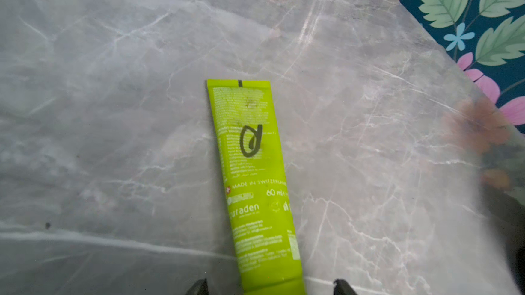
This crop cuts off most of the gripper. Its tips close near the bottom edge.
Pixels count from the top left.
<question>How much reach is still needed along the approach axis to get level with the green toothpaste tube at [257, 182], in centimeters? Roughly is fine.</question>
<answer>3 centimeters</answer>
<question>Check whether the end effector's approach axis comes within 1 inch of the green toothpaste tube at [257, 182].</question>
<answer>no</answer>
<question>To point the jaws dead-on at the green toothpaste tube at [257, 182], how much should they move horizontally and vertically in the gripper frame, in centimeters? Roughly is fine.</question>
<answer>1 centimeter to the left and 4 centimeters up</answer>
